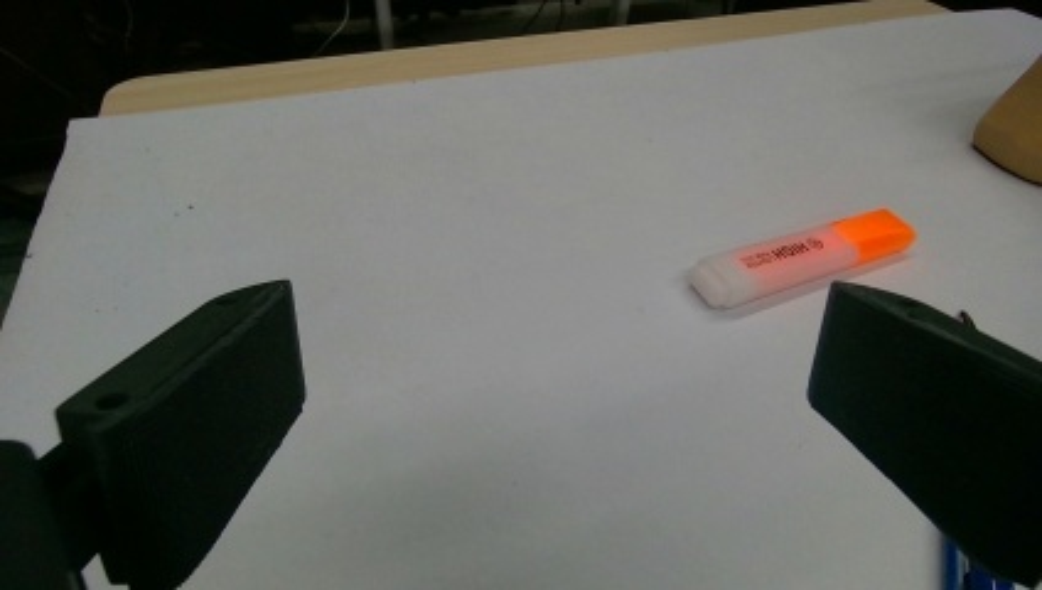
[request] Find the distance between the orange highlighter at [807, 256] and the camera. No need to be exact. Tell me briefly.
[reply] The camera sees the orange highlighter at [807, 256] at a depth of 24 cm.
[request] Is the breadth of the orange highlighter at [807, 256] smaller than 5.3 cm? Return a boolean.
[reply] true
